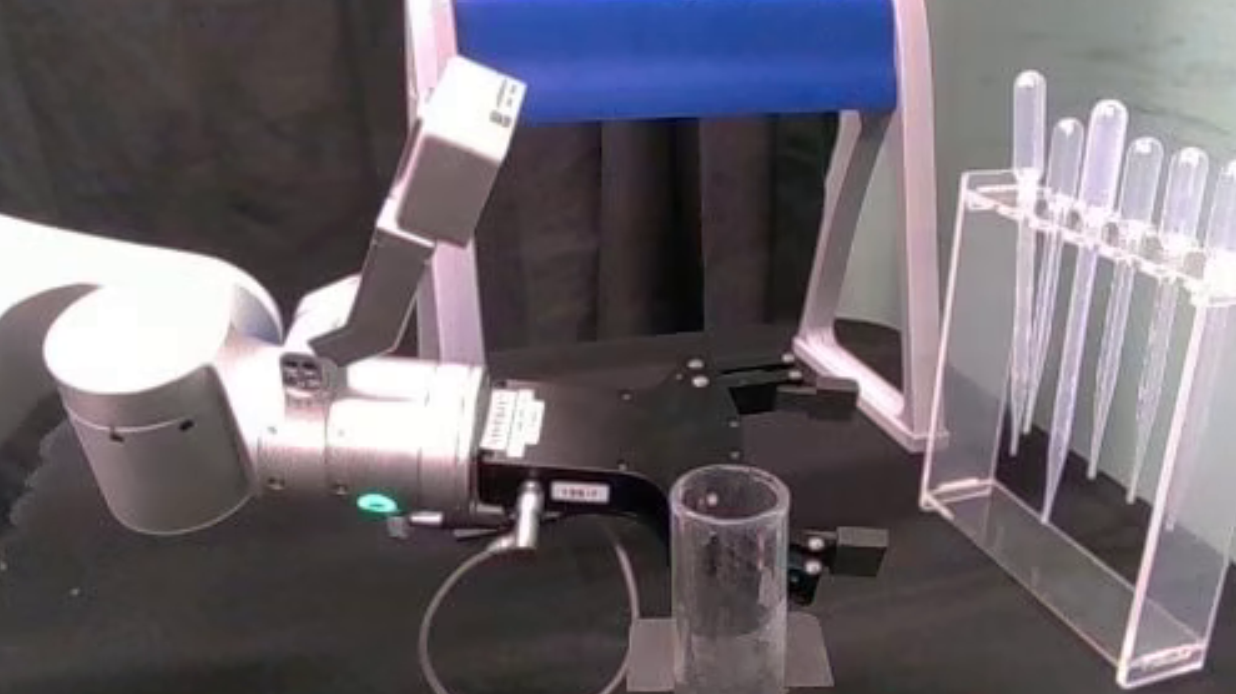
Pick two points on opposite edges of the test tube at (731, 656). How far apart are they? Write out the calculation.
Real span ≈ 1.6 cm
Edge pixels: (679, 657), (786, 655)
Apparent span = √((786 − 679)² + (657 − 655)²) = 107 px
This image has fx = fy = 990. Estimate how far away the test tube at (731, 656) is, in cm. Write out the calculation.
Depth = focal length × real span ÷ apparent span = 990 × 1.6 ÷ 107 = 14.8 cm
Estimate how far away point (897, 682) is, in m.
0.432
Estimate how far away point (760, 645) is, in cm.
14.3
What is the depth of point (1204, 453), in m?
0.402
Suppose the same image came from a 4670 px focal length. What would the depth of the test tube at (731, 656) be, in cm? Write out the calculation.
Depth = focal length × real span ÷ apparent span = 4670 × 1.6 ÷ 107 = 69.8 cm
